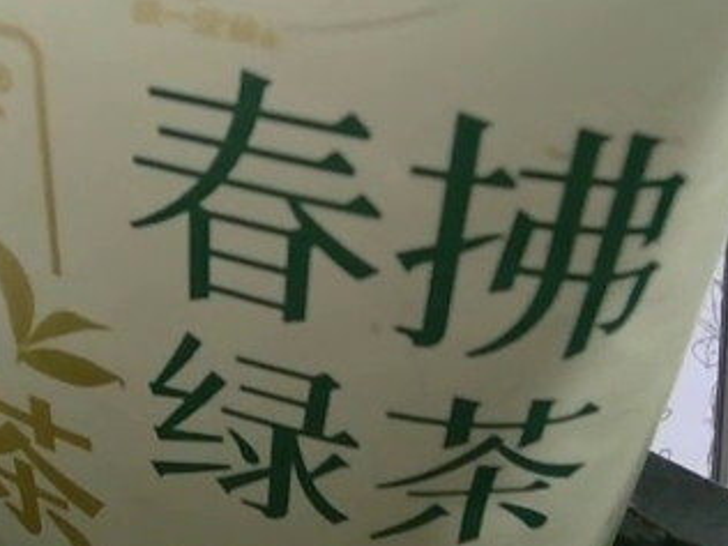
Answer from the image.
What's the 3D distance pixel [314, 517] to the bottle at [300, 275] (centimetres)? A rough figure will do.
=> About 2 cm.
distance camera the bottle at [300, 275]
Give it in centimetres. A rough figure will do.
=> About 5 cm.
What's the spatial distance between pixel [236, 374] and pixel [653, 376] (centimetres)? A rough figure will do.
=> About 3 cm.
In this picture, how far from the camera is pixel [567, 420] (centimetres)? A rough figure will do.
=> About 6 cm.
